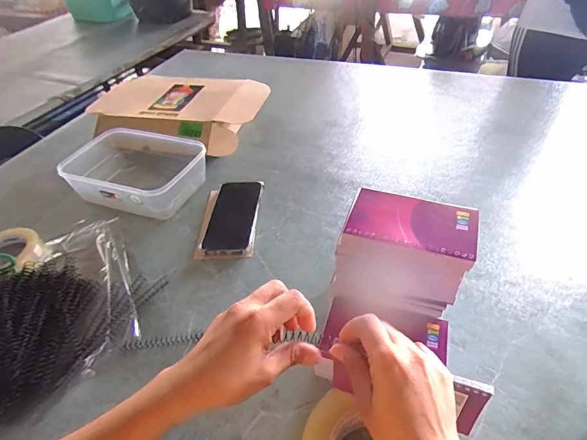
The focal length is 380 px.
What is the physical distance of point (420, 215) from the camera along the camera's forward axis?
40.6cm

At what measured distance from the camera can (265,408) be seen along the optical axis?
42.7cm

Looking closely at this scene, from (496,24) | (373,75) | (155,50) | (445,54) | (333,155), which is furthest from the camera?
(496,24)

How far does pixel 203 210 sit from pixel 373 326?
0.464m

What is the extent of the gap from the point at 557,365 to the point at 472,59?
2.044m

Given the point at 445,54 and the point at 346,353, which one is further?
the point at 445,54

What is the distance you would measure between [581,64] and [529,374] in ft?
5.317

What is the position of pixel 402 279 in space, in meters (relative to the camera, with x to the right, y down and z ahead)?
(0.116, 0.063, 0.400)

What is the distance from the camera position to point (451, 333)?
0.464 meters

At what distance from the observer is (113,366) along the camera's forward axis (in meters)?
0.489

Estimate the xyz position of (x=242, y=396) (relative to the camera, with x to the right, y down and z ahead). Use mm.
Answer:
(-39, 133, 291)

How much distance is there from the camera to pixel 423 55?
91.34 inches

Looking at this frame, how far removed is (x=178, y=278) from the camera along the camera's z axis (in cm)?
58.0

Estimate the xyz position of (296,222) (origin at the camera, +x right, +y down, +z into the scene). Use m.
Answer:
(0.005, 0.004, 0.651)

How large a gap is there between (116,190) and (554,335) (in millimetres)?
674

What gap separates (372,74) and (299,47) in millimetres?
605

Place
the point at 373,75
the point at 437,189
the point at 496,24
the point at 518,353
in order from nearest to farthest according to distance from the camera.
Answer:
the point at 518,353
the point at 437,189
the point at 373,75
the point at 496,24

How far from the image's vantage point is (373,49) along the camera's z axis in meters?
2.034

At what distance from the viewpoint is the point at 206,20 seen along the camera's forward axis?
7.062 ft

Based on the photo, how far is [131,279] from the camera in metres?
0.579

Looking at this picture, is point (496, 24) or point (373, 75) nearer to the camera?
point (373, 75)

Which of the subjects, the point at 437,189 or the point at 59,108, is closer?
the point at 437,189

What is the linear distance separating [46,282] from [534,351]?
25.52 inches
